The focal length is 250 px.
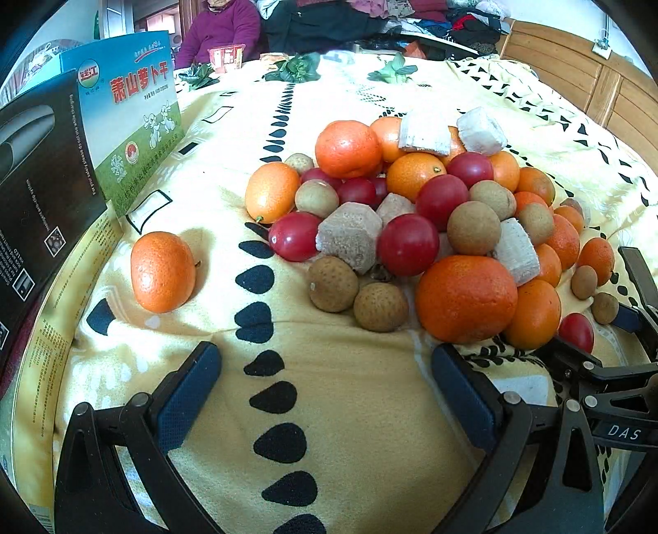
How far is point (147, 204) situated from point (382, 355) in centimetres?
17.8

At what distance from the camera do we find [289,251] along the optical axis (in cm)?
11.7

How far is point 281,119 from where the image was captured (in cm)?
23.4

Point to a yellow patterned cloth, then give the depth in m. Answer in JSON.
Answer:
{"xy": [350, 390], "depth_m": 0.082}

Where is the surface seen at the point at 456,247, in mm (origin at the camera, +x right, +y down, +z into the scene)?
(55, -11, 98)

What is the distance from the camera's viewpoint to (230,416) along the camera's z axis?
7.5cm

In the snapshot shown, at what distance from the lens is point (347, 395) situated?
0.265 feet

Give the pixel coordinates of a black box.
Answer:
(37, 197)

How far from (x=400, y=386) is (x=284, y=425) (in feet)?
0.144

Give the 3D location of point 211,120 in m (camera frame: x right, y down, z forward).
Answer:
(-0.146, -0.192, 0.250)

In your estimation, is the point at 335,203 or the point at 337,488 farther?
the point at 335,203

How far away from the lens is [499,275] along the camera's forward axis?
0.272ft

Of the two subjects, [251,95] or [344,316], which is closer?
[344,316]

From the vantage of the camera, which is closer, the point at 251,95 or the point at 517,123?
the point at 251,95

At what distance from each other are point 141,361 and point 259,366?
0.179 ft

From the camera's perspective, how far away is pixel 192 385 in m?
0.072

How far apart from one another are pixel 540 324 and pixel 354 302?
0.089 metres

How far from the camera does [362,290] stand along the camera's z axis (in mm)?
107

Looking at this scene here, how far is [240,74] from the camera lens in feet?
1.743

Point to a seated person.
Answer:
(222, 29)
